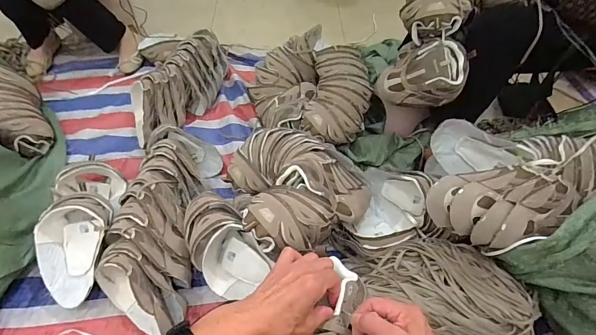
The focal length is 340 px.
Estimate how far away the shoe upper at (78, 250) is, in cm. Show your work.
Edges: (95, 193), (63, 307)
Actual size ≈ 29.4 cm
Size in the image = √((95 - 63)² + (307 - 193)²) = 118 px
Depth = focal length · actual size / size in the image = 340 · 29.4 / 118 = 84.7 cm
